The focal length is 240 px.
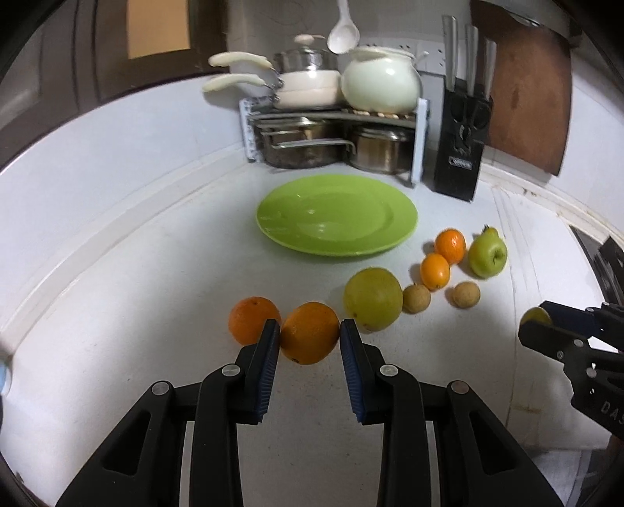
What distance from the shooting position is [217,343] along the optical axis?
192 millimetres

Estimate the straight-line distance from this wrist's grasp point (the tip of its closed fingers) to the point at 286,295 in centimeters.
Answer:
10.4

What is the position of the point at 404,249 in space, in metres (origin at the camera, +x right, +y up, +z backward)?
(0.114, 0.019, -0.275)

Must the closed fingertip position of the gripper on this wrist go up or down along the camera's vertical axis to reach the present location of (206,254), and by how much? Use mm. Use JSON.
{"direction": "up", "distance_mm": 47}

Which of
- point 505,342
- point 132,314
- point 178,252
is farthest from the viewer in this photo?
point 178,252

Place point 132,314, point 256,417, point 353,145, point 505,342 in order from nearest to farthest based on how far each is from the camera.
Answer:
point 256,417, point 505,342, point 132,314, point 353,145

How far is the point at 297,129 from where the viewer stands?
1.402 ft

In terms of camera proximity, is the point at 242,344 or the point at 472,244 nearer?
the point at 242,344

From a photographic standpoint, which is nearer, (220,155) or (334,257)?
(334,257)

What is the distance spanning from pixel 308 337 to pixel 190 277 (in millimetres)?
201

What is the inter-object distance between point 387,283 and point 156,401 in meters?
0.164

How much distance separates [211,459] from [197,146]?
54.5cm

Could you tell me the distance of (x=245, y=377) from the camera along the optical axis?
0.075 metres

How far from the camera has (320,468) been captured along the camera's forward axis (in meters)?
0.114

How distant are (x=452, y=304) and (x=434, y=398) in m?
0.174

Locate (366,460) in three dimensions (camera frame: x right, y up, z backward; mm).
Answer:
(38, -129, -116)

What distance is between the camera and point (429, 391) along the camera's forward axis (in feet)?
0.222

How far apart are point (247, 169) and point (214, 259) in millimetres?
333

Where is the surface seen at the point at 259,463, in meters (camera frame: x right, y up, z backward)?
(-0.033, -0.132, -0.117)

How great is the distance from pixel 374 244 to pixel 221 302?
0.171 m

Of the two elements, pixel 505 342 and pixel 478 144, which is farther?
pixel 478 144

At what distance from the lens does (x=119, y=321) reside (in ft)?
0.680

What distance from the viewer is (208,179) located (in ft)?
1.570

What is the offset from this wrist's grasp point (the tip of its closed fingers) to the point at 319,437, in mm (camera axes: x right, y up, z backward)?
(7, -82, -1)

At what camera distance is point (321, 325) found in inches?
4.63

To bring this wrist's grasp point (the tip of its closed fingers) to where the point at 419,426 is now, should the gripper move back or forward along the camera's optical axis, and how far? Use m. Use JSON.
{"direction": "back", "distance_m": 0.081}

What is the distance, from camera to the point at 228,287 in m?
0.243
